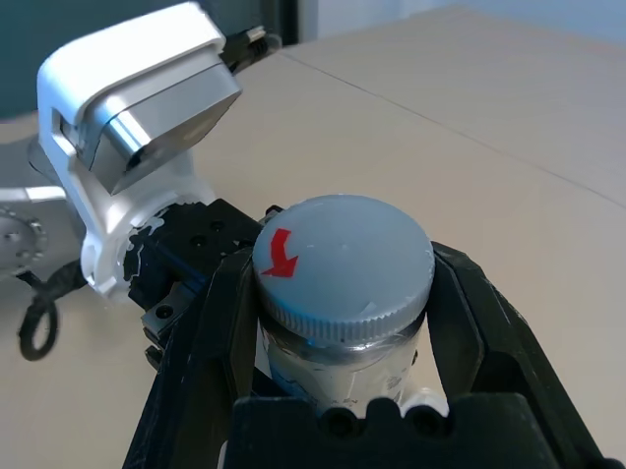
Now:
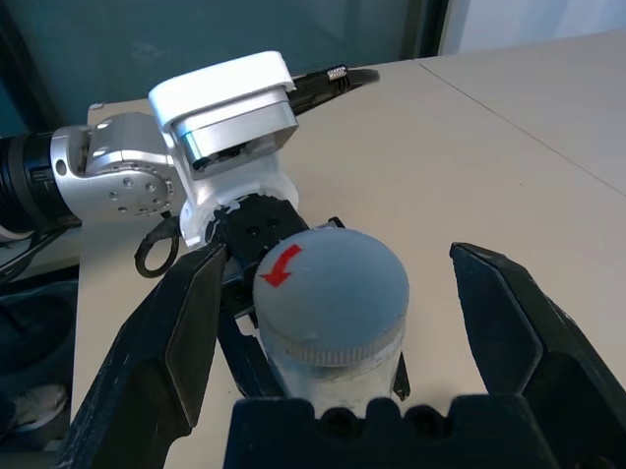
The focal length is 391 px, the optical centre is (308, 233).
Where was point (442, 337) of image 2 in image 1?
hidden
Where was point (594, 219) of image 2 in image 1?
[483, 178]
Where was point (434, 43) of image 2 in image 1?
[293, 30]
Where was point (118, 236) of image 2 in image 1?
out of view
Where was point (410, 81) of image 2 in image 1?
[285, 68]
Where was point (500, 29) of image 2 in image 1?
[351, 13]
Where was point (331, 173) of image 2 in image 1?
[228, 176]
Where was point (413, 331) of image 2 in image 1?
hidden
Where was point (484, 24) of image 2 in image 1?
[336, 8]
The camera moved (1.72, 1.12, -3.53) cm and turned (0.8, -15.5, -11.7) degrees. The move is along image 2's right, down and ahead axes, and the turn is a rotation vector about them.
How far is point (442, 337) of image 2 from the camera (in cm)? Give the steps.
In image 1: hidden, so can't triangulate
Depth by eye ~ 31.6 cm
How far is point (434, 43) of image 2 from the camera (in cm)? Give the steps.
In image 1: (293, 30)
Lens distortion: small
Without the rotation = (293, 30) rotated by (-0.8, 15.5, 11.7) degrees = (443, 41)
Parallax in x = 443 - 434 = 9 px, too small to triangulate
Depth by eye ~ 164.1 cm
